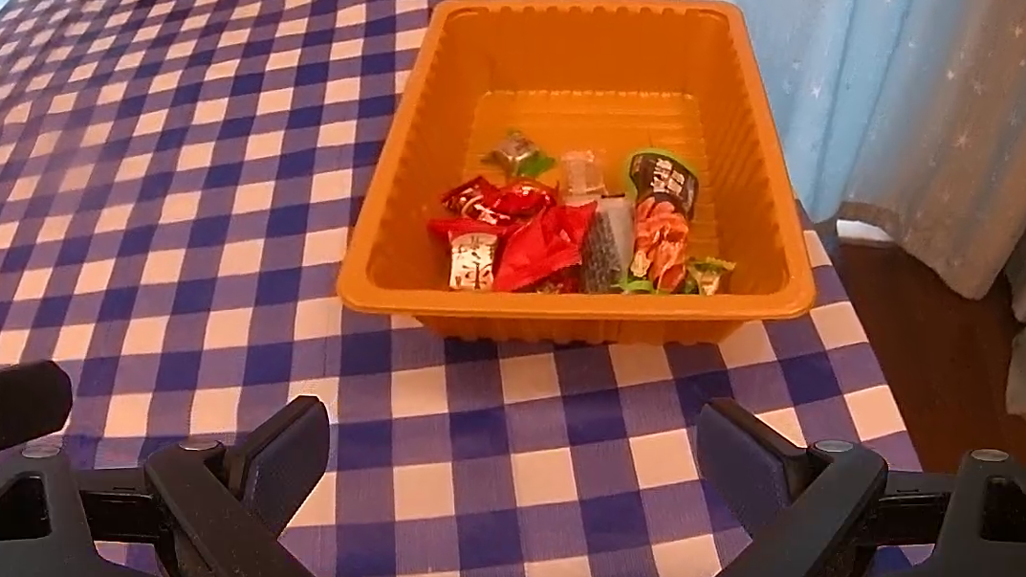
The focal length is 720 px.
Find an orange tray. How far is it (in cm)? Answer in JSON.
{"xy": [613, 77], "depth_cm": 49.8}
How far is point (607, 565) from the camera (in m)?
0.281
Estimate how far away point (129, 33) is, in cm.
64.4
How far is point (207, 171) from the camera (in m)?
0.482
